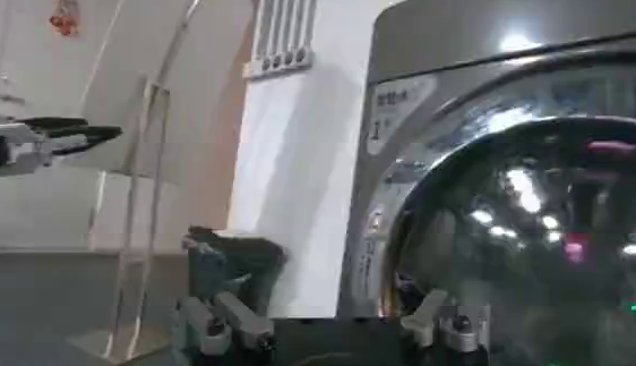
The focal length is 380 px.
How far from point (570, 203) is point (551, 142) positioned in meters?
0.08

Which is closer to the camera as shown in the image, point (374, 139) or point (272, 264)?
point (374, 139)

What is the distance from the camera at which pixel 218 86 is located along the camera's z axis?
1919mm

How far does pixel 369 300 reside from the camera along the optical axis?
25.21 inches

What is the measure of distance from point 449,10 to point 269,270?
1626mm

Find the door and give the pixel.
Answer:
(533, 240)

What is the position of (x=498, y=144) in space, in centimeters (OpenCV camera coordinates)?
(25.5, -5.4, 53.6)

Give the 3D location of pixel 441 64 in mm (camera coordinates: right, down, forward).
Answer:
(193, -185, 595)

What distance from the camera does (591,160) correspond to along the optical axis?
1.554ft

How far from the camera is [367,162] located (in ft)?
2.26

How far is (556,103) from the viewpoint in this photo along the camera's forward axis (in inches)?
18.73

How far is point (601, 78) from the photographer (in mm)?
444

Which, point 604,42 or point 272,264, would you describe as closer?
point 604,42

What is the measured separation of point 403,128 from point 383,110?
0.06 metres

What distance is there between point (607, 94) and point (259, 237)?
6.091 feet

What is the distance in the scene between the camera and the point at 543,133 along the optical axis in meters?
0.49

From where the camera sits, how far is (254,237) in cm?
215.0
